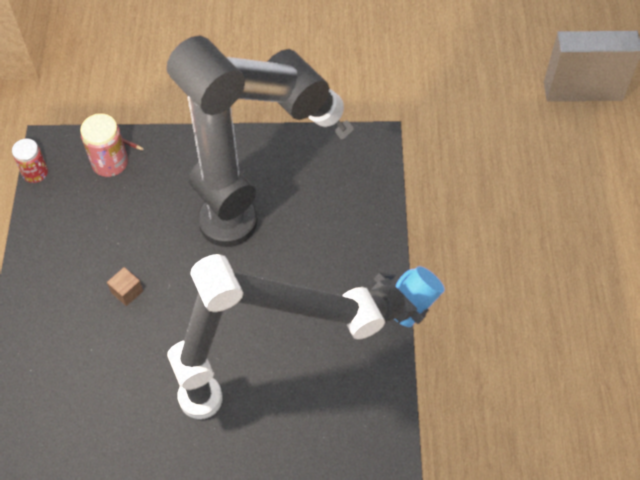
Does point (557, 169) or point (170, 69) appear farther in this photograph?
point (557, 169)

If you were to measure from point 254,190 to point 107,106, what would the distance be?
5.537 feet

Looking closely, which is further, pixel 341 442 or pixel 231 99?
pixel 341 442

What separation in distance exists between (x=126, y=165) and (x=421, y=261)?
126.2 cm

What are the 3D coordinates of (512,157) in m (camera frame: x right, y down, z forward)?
(0.692, -0.297, 3.581)

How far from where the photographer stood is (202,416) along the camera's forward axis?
2.090m

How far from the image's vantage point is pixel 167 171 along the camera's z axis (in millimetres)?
2433

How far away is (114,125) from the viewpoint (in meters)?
2.328

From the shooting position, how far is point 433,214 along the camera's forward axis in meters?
3.460

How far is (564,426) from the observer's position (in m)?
3.060

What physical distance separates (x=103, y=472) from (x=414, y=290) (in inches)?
29.42

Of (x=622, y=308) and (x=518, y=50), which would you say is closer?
(x=622, y=308)

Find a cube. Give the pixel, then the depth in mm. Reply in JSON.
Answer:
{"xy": [125, 286], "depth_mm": 2211}

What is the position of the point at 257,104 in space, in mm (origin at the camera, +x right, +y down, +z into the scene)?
(-233, -506, 3718)

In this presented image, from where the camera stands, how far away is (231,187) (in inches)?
85.06

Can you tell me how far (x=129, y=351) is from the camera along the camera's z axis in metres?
2.187

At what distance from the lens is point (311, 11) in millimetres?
3956

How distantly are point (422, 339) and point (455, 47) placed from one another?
4.120 ft
